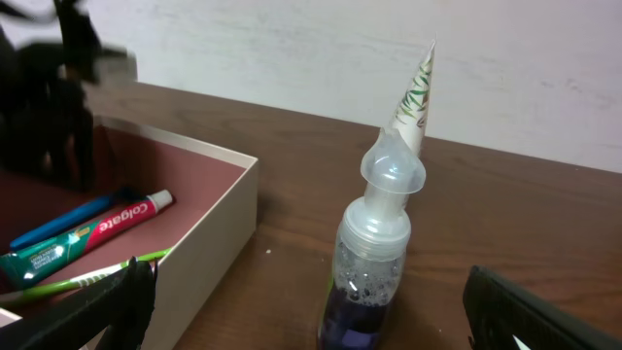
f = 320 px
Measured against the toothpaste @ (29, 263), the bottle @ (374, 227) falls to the right in the image.
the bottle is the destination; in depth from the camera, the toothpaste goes closer
